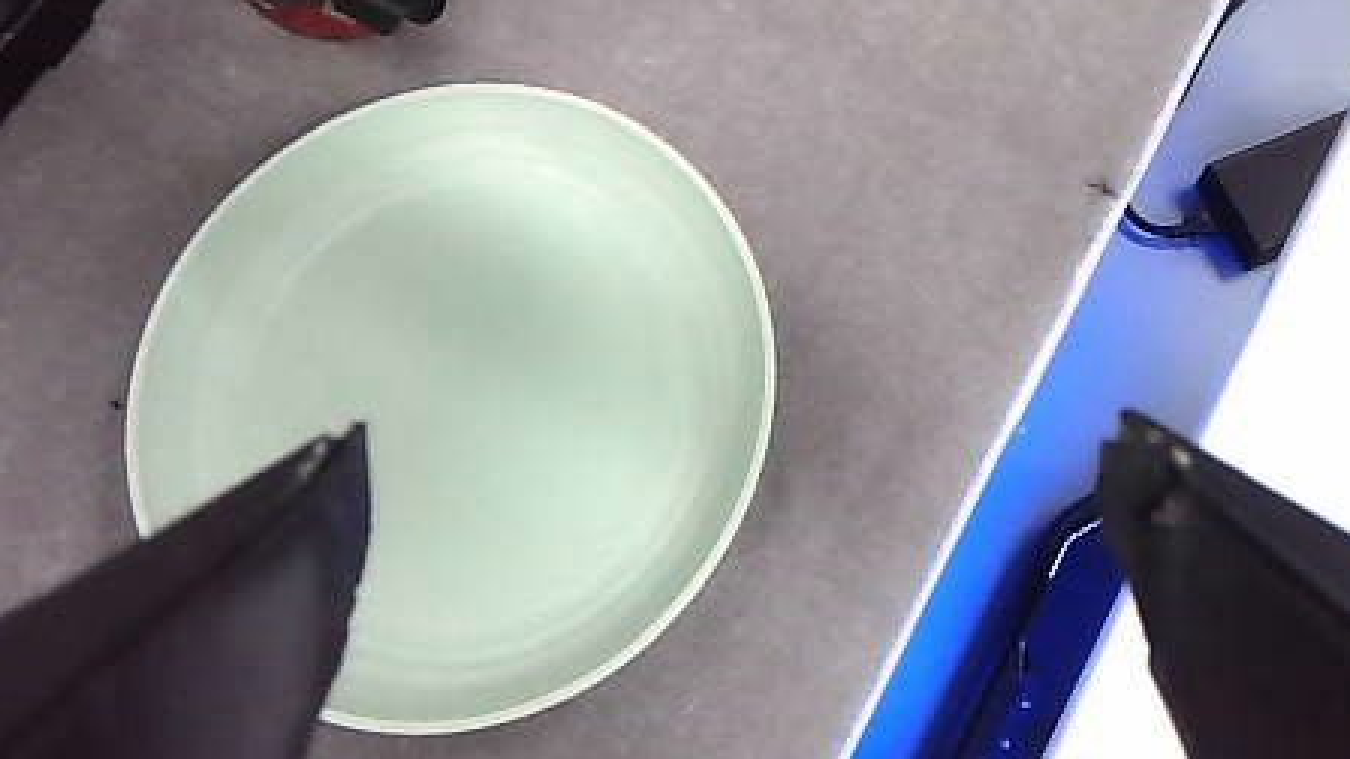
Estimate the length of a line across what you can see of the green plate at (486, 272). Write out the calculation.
Real span ≈ 19.5 cm
Edges: (251, 176), (674, 613)
Apparent span = √((674 - 251)² + (613 - 176)²) = 608 px
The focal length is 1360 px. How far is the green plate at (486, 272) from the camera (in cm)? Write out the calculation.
Depth = focal length × real span / apparent span = 1360 × 19.5 / 608 = 43.6 cm
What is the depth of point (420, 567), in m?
0.418
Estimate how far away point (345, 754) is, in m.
0.407
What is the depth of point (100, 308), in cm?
46.7
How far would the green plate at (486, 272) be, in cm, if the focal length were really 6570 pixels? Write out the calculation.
Depth = focal length × real span / apparent span = 6570 × 19.5 / 608 = 210.7 cm
